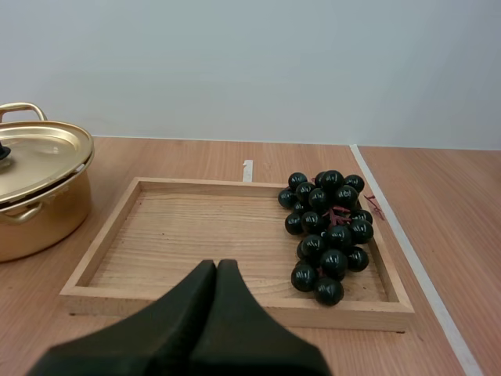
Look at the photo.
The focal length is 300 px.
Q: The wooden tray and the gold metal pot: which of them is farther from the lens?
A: wooden tray
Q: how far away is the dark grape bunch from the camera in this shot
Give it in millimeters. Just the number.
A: 284
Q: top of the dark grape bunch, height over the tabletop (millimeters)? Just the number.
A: 64
